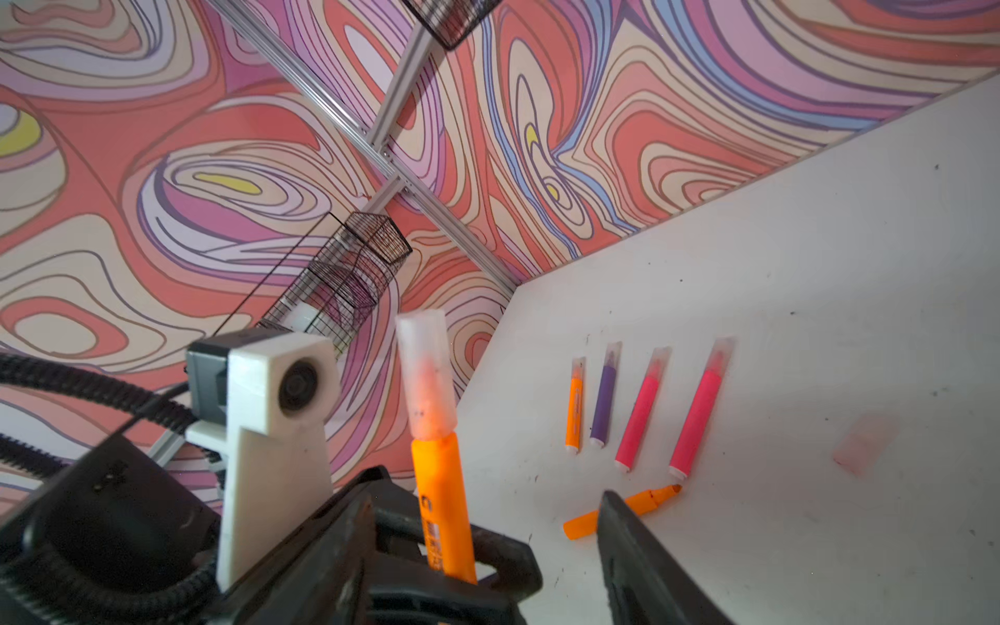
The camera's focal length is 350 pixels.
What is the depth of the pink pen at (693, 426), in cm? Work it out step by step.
Physical size ≈ 13.9 cm
Endpoints: (676, 477), (725, 338)
Size in the image = √((725 - 676)² + (477 - 338)²) = 147 px
Distance from the camera = focal length · physical size / size in the image = 350 · 13.9 / 147 = 33.1 cm
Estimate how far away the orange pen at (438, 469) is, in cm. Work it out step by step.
Physical size ≈ 8.0 cm
Endpoints: (419, 311), (451, 576)
Size in the image = √((451 - 419)² + (576 - 311)²) = 267 px
Distance from the camera = focal length · physical size / size in the image = 350 · 8.0 / 267 = 10.5 cm
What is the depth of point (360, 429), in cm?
68.4
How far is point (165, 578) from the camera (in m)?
0.151
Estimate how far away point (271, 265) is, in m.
0.654
